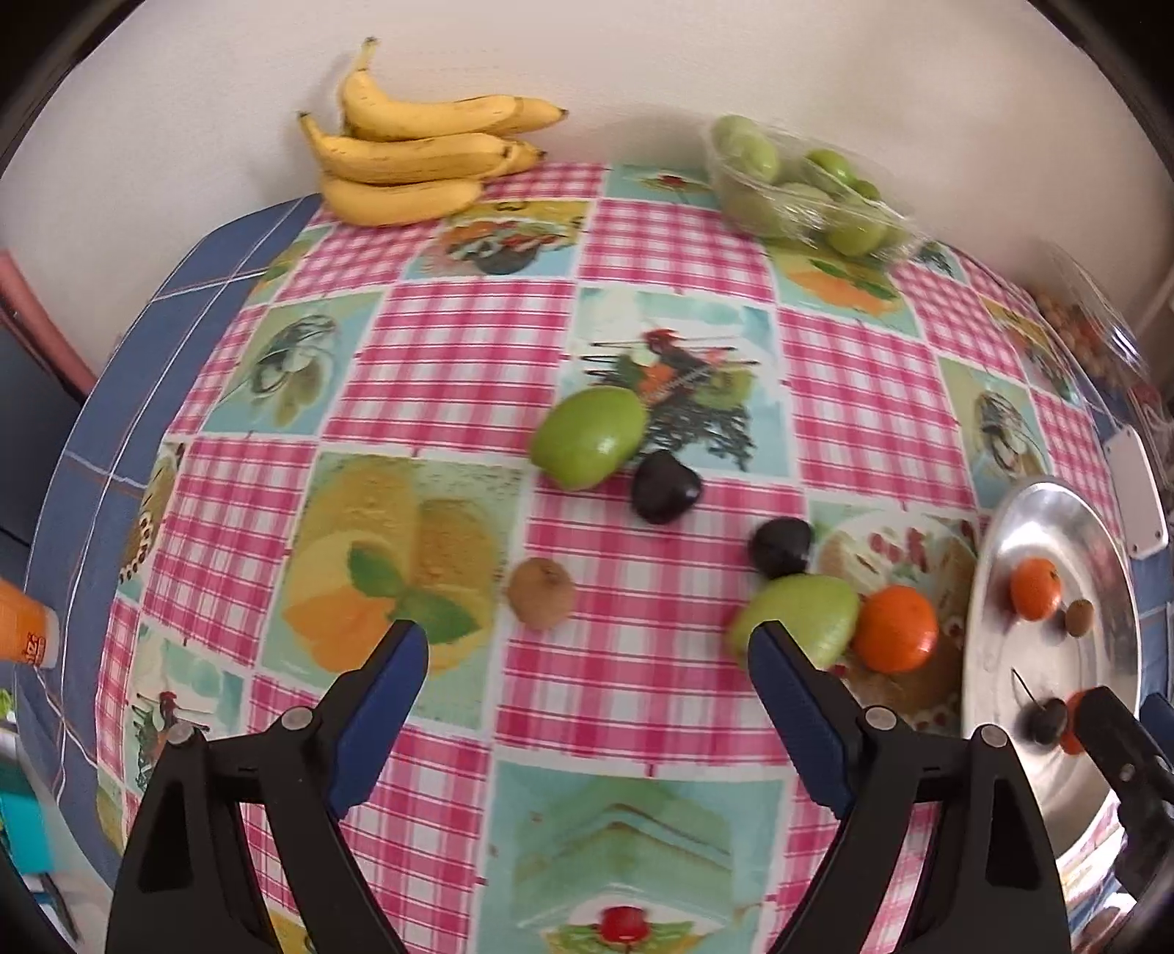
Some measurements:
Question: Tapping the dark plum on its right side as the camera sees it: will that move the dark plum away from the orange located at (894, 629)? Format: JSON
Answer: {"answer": "yes"}

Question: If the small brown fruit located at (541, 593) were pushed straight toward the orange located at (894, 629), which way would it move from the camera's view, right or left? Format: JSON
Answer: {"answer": "right"}

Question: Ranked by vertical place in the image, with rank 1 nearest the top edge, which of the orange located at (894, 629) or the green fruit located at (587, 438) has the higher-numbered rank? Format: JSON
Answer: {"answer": "the orange"}

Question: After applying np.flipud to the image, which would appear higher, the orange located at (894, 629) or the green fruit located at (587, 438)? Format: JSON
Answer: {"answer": "the orange"}

